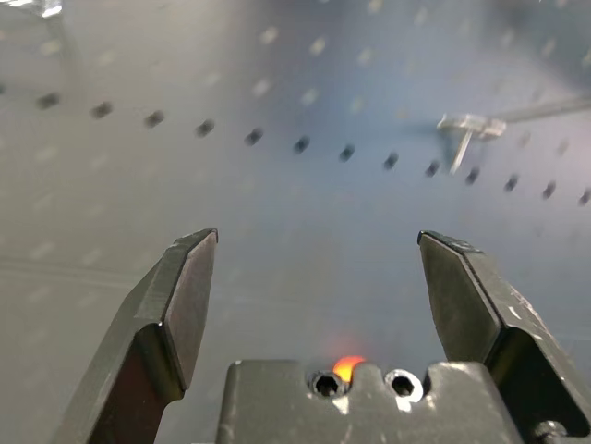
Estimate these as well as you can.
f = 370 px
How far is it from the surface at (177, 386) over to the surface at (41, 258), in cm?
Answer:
Roughly 14.8 cm.
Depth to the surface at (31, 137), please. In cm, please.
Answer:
Close to 18.4 cm.
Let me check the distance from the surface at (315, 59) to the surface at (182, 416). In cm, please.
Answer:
Best guess: 21.7 cm.
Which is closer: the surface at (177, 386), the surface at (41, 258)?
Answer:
Closer: the surface at (177, 386)
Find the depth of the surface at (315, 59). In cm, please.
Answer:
The camera is 19.1 cm from the surface at (315, 59).
